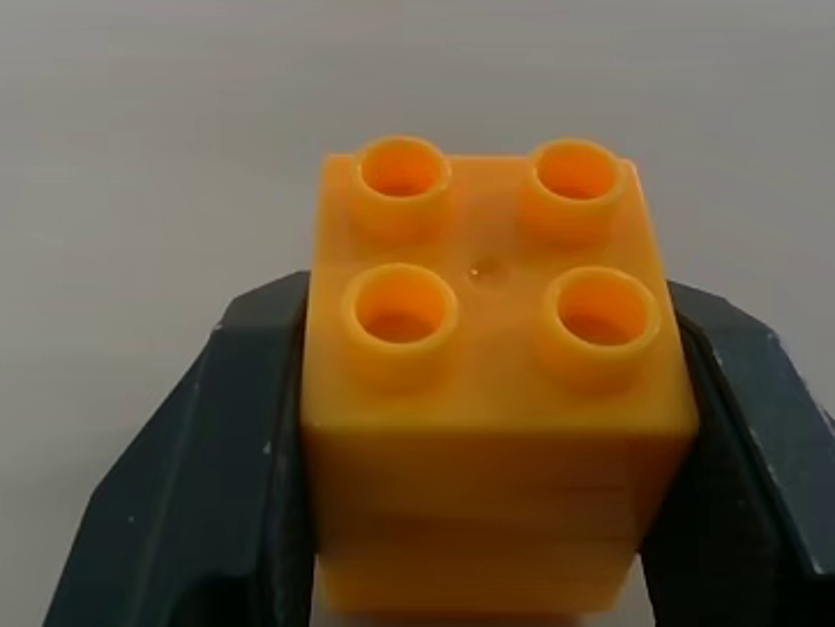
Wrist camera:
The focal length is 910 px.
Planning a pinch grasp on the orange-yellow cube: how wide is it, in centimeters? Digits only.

3.1

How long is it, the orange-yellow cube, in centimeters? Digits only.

4.8

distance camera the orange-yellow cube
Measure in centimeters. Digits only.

7.2

